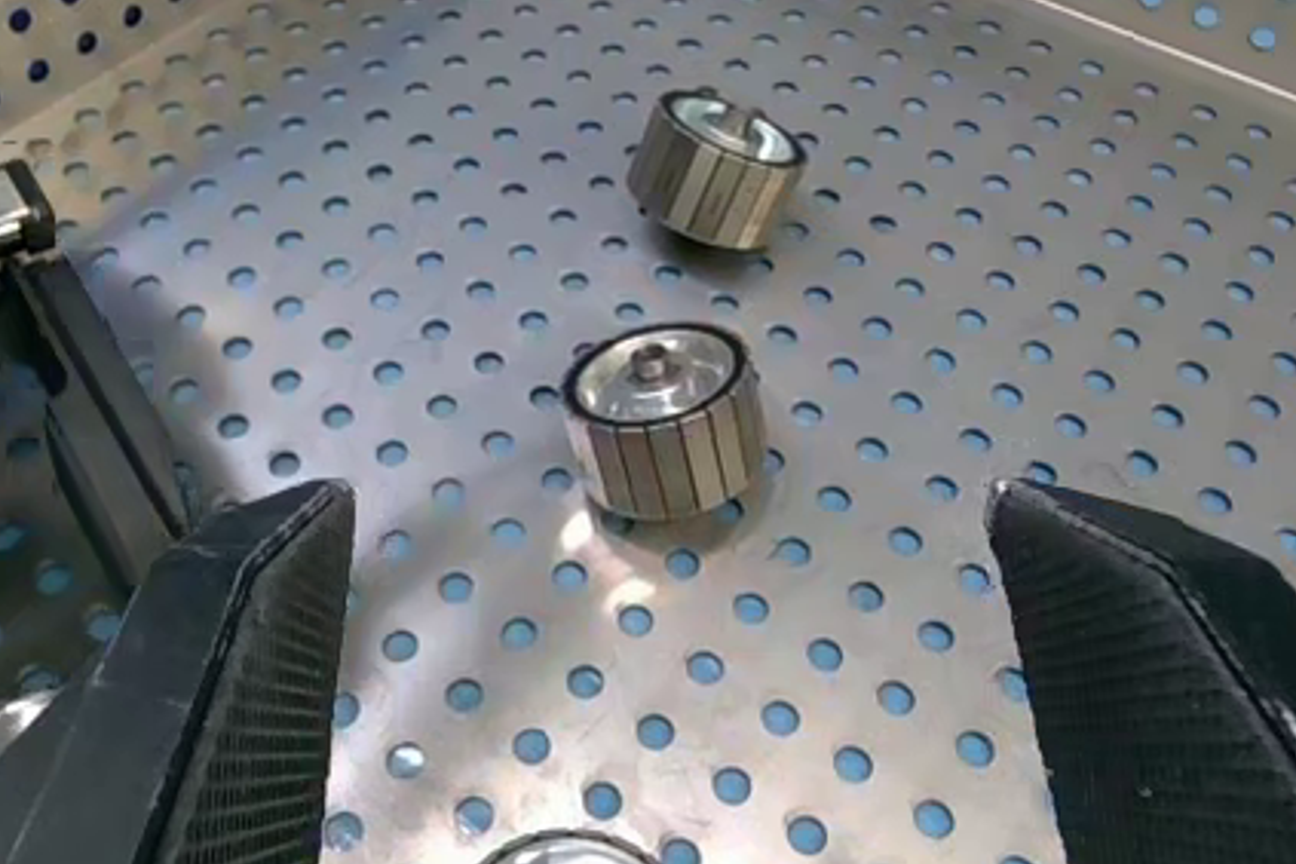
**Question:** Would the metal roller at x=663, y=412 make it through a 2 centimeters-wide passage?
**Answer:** no

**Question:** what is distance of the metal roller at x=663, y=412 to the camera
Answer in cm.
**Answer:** 22.1

